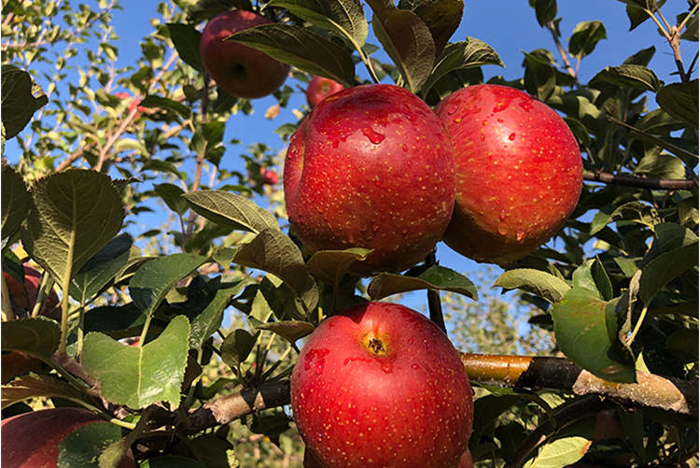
Question: Can you tell how far the green leaf at x=301, y=50 is from the camera? Measure in cm.
Answer: 31.8 cm.

